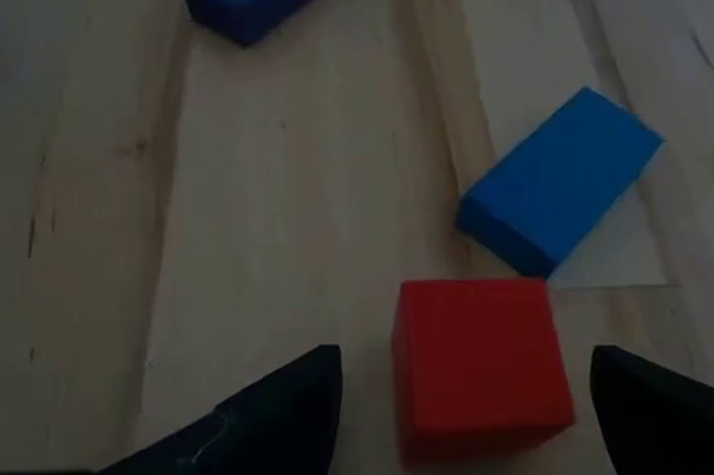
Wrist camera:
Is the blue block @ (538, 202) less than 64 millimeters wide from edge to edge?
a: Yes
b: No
a
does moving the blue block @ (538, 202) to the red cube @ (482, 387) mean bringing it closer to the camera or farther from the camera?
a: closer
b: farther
a
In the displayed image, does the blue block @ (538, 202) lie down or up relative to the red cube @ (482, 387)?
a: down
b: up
b
